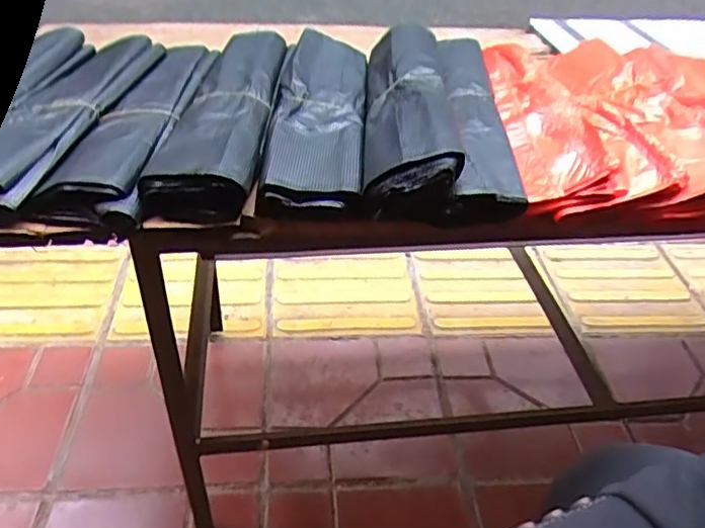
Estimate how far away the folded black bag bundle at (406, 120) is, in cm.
58.3
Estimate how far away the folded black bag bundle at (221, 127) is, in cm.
59.3
